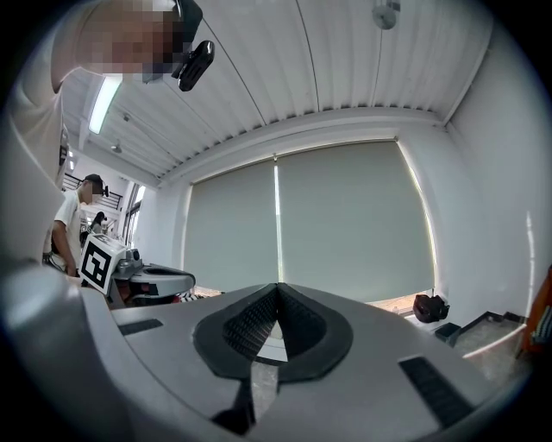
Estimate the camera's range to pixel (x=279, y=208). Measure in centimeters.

Approx. 159.9 cm.

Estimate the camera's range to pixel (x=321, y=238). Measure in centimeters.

Approx. 136.3 cm.

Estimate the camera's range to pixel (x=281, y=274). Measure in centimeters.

Approx. 140.5 cm.

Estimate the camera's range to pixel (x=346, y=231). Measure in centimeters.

Approx. 129.2 cm.

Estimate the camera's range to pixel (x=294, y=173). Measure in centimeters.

Approx. 164.8 cm.

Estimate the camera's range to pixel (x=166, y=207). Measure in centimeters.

Approx. 215.5 cm.

